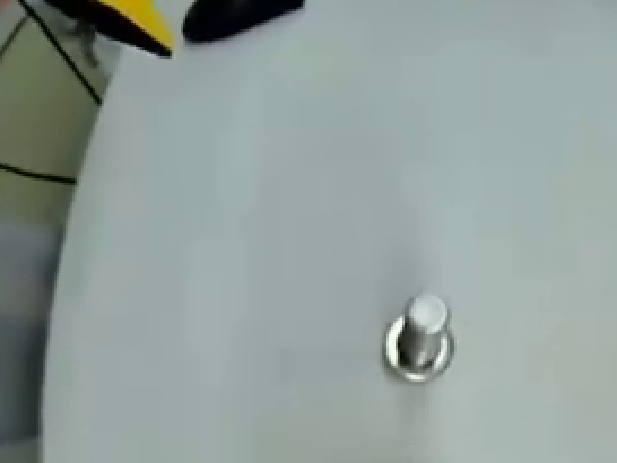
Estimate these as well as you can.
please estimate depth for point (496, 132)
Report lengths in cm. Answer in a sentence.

Its depth is about 31 centimetres.

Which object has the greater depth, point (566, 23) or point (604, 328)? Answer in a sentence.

Point (566, 23) lies farther out.

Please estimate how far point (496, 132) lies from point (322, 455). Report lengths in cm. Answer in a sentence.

They're about 23 centimetres apart.

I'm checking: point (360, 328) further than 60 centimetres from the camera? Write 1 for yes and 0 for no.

0

